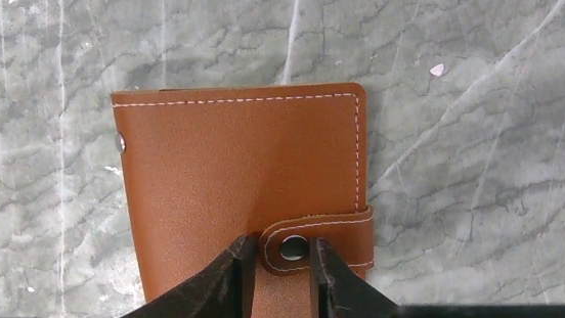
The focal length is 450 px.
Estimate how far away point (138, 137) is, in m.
0.150
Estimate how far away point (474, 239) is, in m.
0.165
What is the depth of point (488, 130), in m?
0.152
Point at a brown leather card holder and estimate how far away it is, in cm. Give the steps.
Position in the image: (244, 157)
Edge pixels: (133, 233), (371, 220)
Apparent size = √((371 - 133)² + (233 - 220)²) = 238 px
True size ≈ 8.6 cm
Depth = focal length · true size / apparent size = 450 · 8.6 / 238 = 16.3 cm
